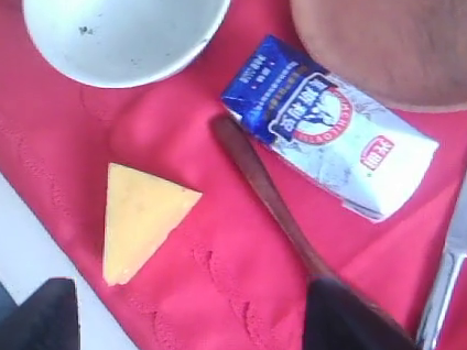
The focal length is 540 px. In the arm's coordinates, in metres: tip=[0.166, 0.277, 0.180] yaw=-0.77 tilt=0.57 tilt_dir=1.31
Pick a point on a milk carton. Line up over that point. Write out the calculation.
Milk carton: pixel (329, 133)
Going straight down, the gripper lands at: (286, 272)
Offset right in the image ≈ 0.026 m
Offset up in the image ≈ 0.070 m
Image right, in the arm's axes = (cos(yaw), sin(yaw)) = (cos(-0.77), sin(-0.77)) = (0.718, -0.696)
Image up, in the arm's axes = (-sin(yaw), cos(yaw)) = (0.696, 0.718)
Move = offset right × image right + offset up × image up = 0.026 × (0.718, -0.696) + 0.070 × (0.696, 0.718) = (0.067, 0.032) m
Target = tip + move = (0.166, 0.277) + (0.067, 0.032) = (0.233, 0.309) m
Distance to move = √(0.067² + 0.032²) = 0.074 m
Lined up before moving (within 0.02 m)? 0.074 ≥ 0.02, so no
